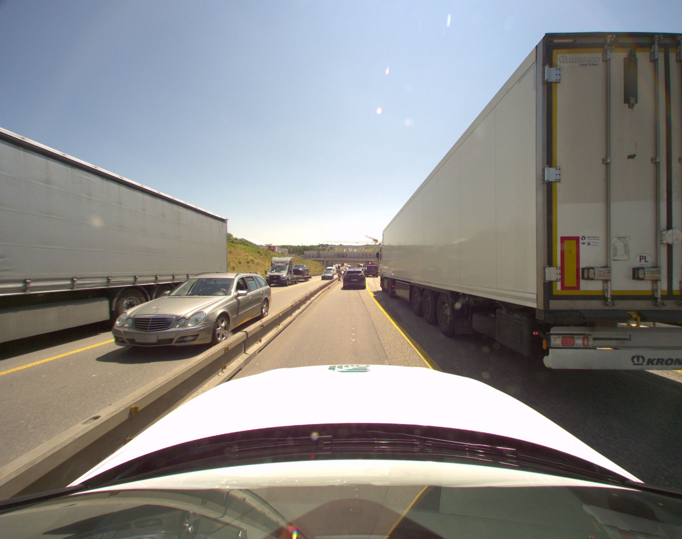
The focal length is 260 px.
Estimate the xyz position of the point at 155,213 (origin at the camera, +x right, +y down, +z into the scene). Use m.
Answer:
(-5.91, -1.69, 7.94)

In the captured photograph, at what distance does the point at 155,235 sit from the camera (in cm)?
795

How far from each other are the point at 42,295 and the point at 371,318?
25.4 feet

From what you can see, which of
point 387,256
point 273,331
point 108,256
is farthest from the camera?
point 387,256

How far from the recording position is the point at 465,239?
178 inches

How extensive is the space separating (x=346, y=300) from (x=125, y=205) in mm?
8832

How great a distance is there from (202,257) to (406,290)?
830cm

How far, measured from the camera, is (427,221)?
6720 millimetres

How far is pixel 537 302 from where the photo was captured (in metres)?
2.81

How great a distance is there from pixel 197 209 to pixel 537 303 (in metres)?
11.3

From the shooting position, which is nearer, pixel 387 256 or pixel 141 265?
pixel 141 265

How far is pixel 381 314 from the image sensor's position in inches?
339

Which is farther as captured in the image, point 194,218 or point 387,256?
point 387,256

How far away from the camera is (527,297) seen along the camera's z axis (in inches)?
116

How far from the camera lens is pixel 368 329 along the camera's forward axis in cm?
665

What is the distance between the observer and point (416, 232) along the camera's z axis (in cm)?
784

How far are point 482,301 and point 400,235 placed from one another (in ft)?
21.0

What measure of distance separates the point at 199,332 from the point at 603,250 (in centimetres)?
622

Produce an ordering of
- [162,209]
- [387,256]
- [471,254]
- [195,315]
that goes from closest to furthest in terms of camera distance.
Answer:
[471,254], [195,315], [162,209], [387,256]

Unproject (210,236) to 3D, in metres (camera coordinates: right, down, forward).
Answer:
(-5.89, -1.36, 11.15)

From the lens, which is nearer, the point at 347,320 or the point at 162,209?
the point at 347,320

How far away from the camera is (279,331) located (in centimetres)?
623

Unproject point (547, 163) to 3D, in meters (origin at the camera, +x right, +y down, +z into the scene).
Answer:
(2.09, -1.07, 2.65)
